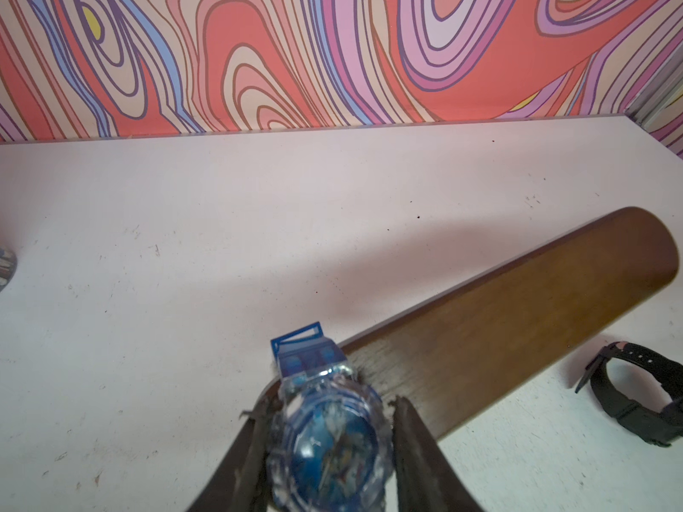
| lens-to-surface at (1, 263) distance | 10.9 inches. |
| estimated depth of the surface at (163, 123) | 17.8 inches. |
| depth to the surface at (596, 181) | 17.7 inches. |
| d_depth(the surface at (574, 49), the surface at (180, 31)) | 4.9 inches. |
